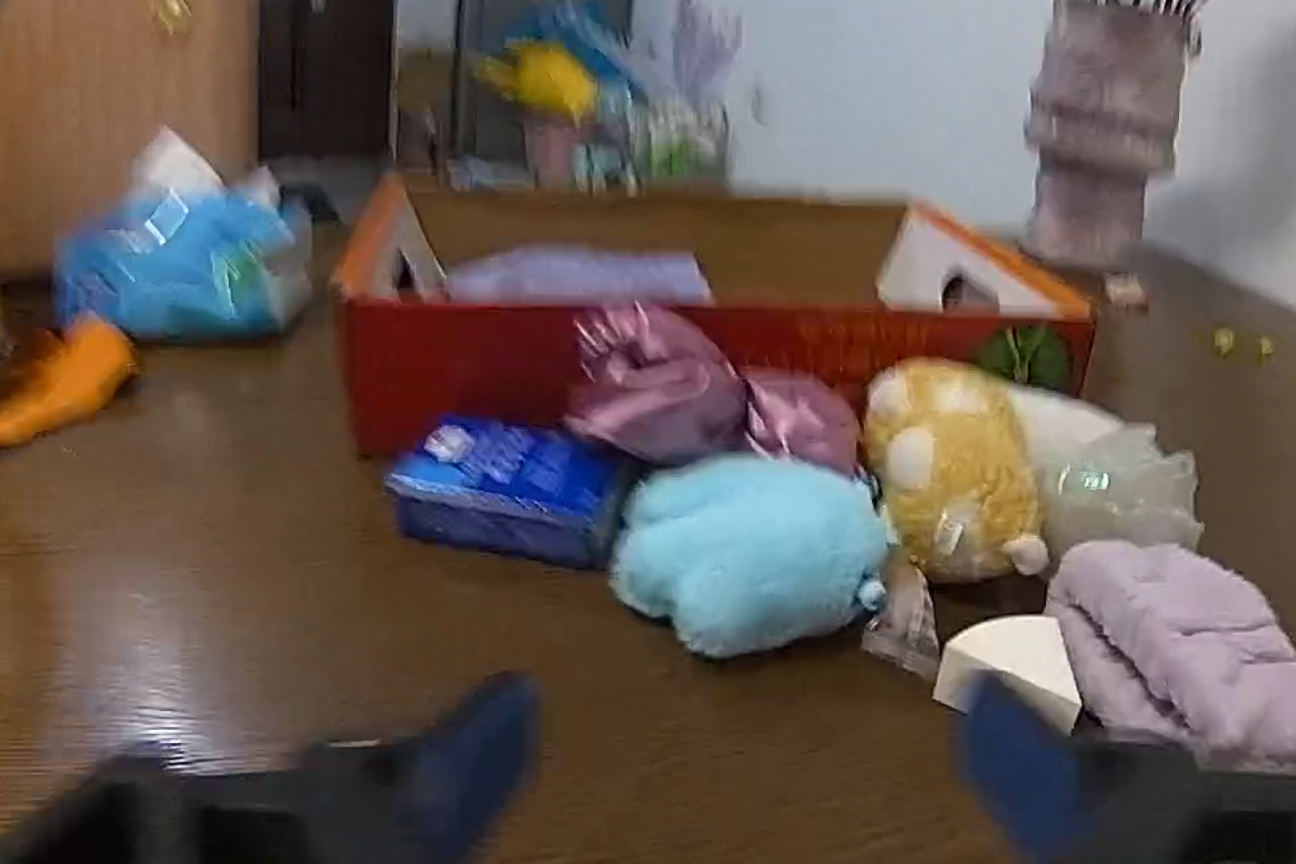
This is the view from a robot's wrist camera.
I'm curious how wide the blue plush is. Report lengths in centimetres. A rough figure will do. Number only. 9
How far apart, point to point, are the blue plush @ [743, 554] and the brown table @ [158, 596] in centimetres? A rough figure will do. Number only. 19
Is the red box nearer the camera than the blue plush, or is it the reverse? blue plush
